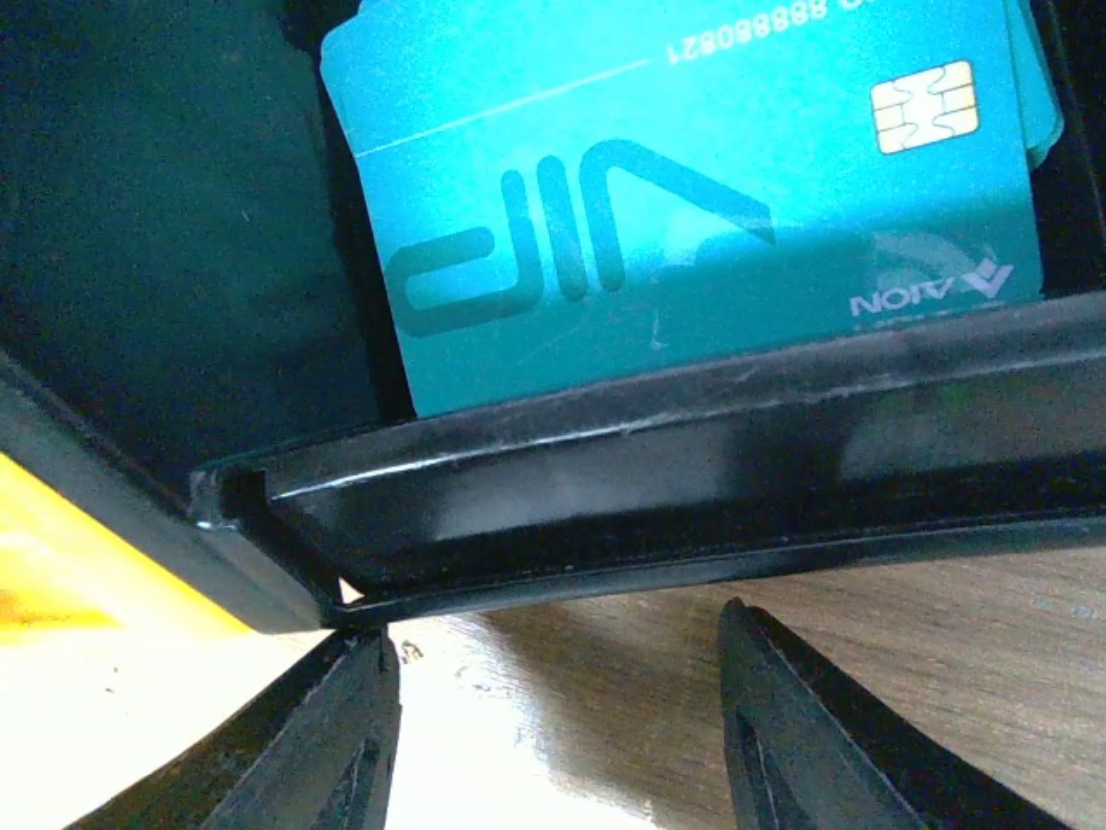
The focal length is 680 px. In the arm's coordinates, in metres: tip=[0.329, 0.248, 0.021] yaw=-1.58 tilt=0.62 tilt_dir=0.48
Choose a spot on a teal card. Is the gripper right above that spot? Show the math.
Teal card: at (616, 189)
Going straight down, the gripper lands at: (579, 633)
Gap right in the picture ~ 0.010 m
Gap up in the picture ~ 0.063 m
Picture right, in the arm's axes = (cos(yaw), sin(yaw)) = (cos(-1.58), sin(-1.58)) = (-0.009, -1.000)
Picture up, in the arm's axes = (-sin(yaw), cos(yaw)) = (1.000, -0.009)
Move = gap right * picture right + gap up * picture up = 0.010 * (-0.009, -1.000) + 0.063 * (1.000, -0.009) = (0.063, -0.011) m
Goal = tip + move = (0.329, 0.248) + (0.063, -0.011) = (0.392, 0.237) m
Distance to move = sqrt(0.063**2 + (-0.011)**2) = 0.064 m
Lined up (within 0.02 m)? 0.064 >= 0.02, so no
